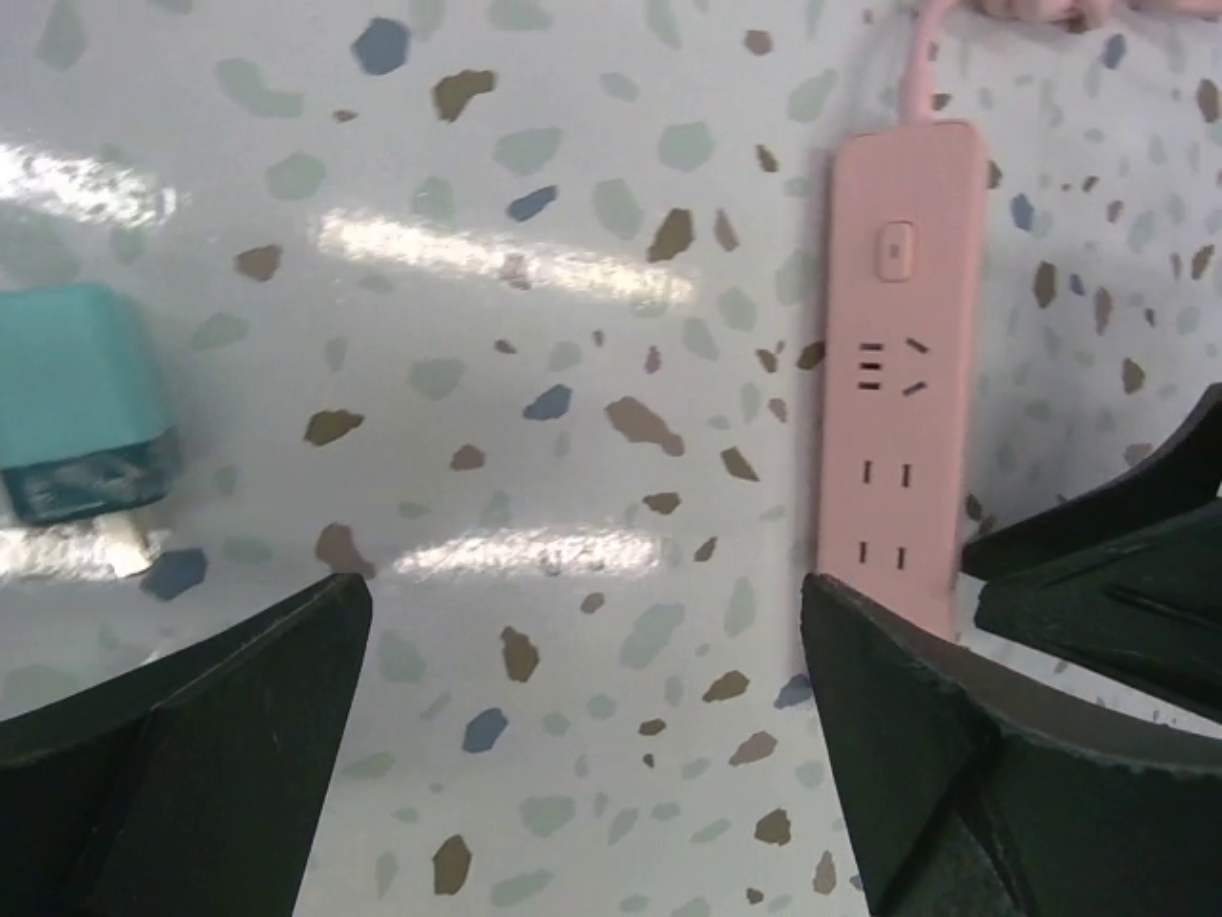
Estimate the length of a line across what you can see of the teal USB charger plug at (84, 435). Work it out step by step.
Real size: about 4.5 cm
Edges: (66, 285), (95, 516)
Apparent size = sqrt((95 - 66)^2 + (516 - 285)^2) = 233 px
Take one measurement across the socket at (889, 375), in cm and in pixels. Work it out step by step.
Real size: about 4.5 cm
Edges: (826, 372), (969, 380)
Apparent size = sqrt((969 - 826)^2 + (380 - 372)^2) = 143 px
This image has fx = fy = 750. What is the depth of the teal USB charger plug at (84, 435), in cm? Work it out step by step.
Depth = focal length * real size / apparent size = 750 * 4.5 / 233 = 14.5 cm
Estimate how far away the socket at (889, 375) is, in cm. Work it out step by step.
Depth = focal length * real size / apparent size = 750 * 4.5 / 143 = 23.6 cm
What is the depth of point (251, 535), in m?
0.195
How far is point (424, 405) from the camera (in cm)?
20.9
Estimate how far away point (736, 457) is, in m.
0.255
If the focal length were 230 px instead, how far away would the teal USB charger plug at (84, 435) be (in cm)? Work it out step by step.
Depth = focal length * real size / apparent size = 230 * 4.5 / 233 = 4.4 cm
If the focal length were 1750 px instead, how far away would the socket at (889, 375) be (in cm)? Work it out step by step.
Depth = focal length * real size / apparent size = 1750 * 4.5 / 143 = 55.1 cm
